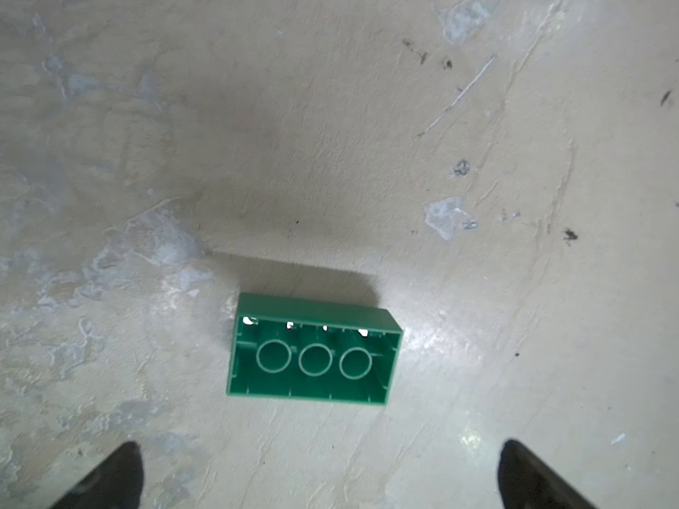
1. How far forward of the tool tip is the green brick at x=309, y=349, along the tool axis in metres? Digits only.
0.052
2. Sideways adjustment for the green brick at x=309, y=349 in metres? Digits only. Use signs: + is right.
-0.003
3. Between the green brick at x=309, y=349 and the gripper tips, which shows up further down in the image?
the gripper tips
